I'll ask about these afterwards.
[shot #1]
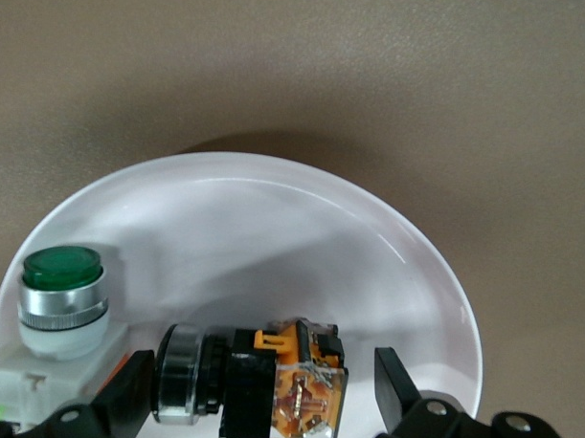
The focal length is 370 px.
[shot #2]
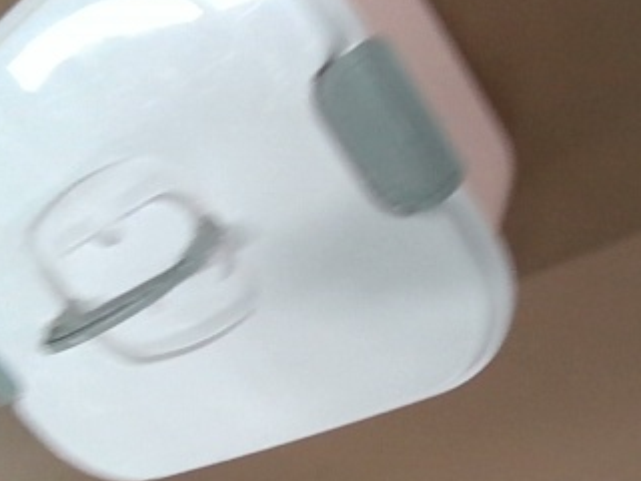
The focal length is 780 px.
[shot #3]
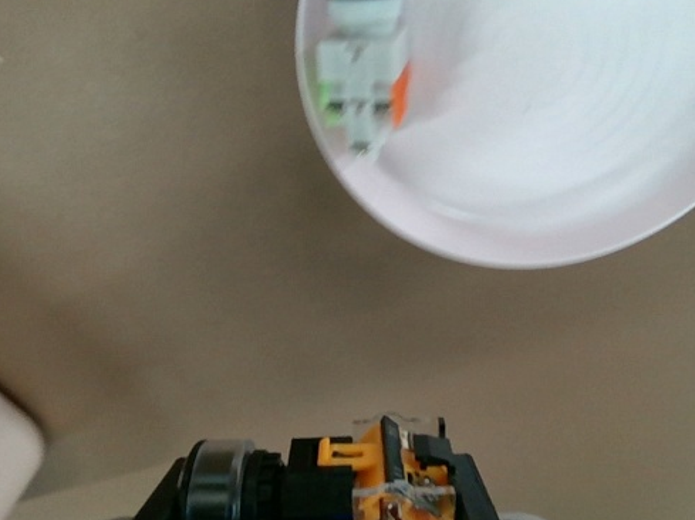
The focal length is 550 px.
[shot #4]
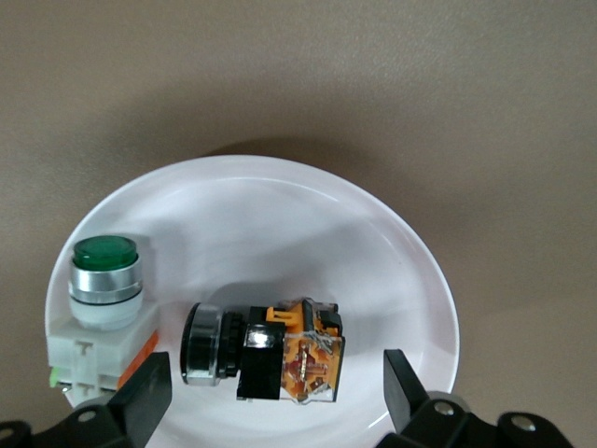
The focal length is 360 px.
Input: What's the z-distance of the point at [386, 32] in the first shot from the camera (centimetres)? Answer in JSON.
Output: {"value_cm": 12.2}
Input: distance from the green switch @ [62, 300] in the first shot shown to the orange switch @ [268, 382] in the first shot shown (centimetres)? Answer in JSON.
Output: {"value_cm": 7.5}
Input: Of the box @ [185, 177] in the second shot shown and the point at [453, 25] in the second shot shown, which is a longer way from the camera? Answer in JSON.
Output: {"value": "point at [453, 25] in the second shot shown"}
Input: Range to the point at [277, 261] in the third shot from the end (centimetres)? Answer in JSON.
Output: {"value_cm": 34.7}
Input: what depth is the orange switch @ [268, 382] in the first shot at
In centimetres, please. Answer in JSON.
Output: {"value_cm": 13.1}
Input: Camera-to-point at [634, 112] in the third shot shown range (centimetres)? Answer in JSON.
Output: {"value_cm": 23.0}
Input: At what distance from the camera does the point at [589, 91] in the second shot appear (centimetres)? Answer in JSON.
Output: {"value_cm": 40.5}
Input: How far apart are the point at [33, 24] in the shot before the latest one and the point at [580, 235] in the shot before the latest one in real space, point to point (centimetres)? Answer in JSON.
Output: {"value_cm": 27.7}
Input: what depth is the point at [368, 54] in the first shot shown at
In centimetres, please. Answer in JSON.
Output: {"value_cm": 12.4}
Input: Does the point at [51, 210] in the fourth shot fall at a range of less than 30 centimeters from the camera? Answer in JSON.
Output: {"value": true}
